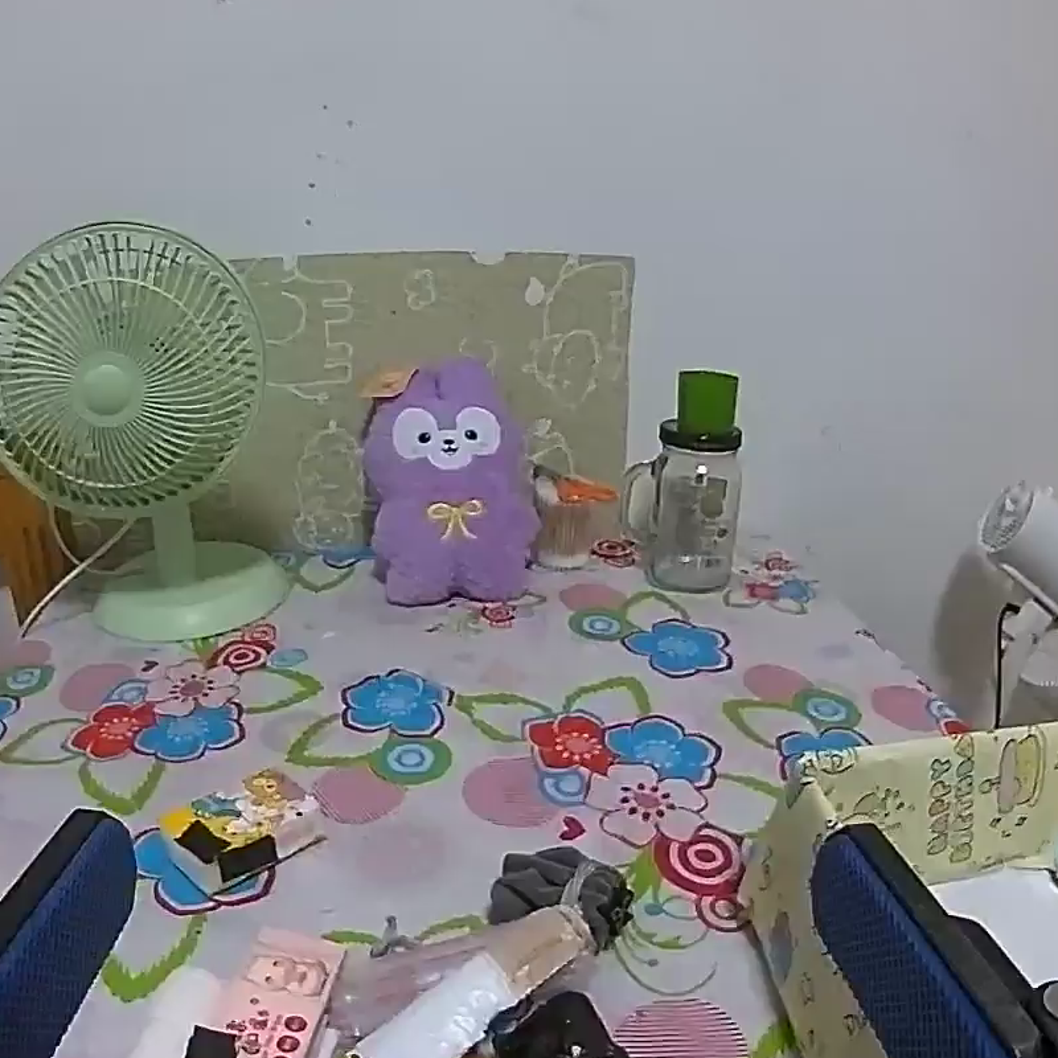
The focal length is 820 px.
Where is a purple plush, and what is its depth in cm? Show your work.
Location: (458, 523)
Edges: (373, 490), (523, 475)
Apparent size = √((523 − 373)² + (490 − 475)²) = 151 px
Physical size ≈ 12.9 cm
Depth = focal length × physical size ÷ apparent size = 820 × 12.9 ÷ 151 = 70.1 cm
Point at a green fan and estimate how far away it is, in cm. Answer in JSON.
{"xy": [119, 343], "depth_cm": 49.1}
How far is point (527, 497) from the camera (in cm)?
74.8
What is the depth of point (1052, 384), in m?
0.808
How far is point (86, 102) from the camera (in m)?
0.606
